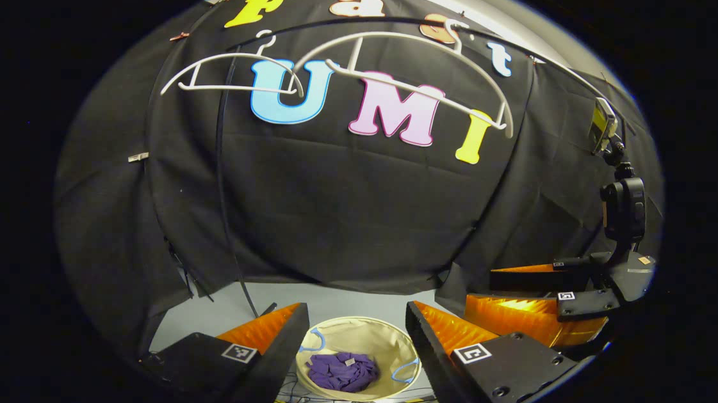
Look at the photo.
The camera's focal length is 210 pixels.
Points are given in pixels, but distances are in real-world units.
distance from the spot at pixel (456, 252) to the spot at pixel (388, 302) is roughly 45.4 cm
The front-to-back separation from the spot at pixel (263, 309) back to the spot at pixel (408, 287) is 19.3 cm.
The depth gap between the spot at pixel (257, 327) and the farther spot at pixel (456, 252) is 81.9 cm.
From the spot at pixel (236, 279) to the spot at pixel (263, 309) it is 22.9 cm.
